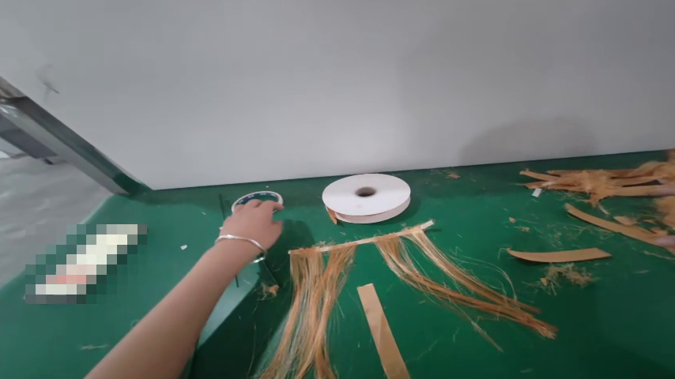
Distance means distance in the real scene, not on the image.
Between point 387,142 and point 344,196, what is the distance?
236 millimetres

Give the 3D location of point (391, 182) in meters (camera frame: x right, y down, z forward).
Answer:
(0.096, -0.015, 0.449)

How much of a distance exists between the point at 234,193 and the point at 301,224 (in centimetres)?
20.0

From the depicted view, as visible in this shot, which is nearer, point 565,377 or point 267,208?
point 565,377

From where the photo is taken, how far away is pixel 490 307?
242mm

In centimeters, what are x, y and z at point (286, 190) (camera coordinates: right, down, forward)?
(-9.8, 0.6, 51.8)

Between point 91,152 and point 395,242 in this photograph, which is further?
point 91,152

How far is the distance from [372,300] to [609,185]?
439 millimetres

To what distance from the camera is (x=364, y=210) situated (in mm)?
407

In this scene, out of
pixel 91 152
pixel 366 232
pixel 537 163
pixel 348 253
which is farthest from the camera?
pixel 91 152

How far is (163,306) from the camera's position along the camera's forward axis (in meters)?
0.227

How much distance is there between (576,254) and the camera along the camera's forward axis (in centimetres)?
28.0

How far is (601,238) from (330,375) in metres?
0.397

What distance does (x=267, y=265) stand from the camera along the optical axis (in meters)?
0.347

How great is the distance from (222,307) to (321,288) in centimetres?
12.3

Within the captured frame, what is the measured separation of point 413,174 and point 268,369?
453mm

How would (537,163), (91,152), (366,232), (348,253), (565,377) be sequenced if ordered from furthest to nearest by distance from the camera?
(91,152) > (537,163) > (366,232) > (348,253) > (565,377)

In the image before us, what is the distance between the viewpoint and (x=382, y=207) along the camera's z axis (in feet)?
1.337

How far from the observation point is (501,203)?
39.2 cm

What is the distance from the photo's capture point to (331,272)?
1.048 ft

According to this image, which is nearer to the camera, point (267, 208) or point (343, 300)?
point (343, 300)

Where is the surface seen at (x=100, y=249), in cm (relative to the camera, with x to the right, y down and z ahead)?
(-36.3, 12.4, 41.2)

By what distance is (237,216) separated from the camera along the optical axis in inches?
13.22
